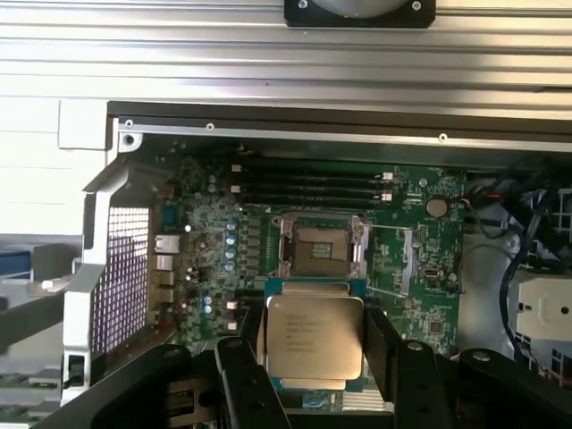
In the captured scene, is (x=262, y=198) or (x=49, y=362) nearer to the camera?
(x=262, y=198)

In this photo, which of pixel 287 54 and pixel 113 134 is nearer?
pixel 113 134

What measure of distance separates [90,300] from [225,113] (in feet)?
0.468

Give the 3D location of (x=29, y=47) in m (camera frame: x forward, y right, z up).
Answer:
(0.395, -0.290, 0.194)

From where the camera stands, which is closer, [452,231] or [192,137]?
[192,137]

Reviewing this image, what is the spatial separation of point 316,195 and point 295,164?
1.52 inches

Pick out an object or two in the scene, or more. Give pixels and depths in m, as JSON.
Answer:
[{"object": "green motherboard", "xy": [214, 223], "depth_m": 0.365}, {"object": "small square silver-topped cpu", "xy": [315, 334], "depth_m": 0.136}]

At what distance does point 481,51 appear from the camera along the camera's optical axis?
0.374m

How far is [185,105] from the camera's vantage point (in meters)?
0.212

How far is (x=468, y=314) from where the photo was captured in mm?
368

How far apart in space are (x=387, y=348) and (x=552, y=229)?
295mm

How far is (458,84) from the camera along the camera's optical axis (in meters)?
0.375

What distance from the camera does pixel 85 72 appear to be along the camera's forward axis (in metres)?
0.392

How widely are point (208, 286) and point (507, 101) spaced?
373 mm

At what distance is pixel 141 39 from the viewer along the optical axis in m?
0.389

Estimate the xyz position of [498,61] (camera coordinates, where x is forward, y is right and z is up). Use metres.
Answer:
(0.373, 0.228, 0.169)

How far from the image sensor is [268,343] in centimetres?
13.7

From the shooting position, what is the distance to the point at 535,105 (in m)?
0.371
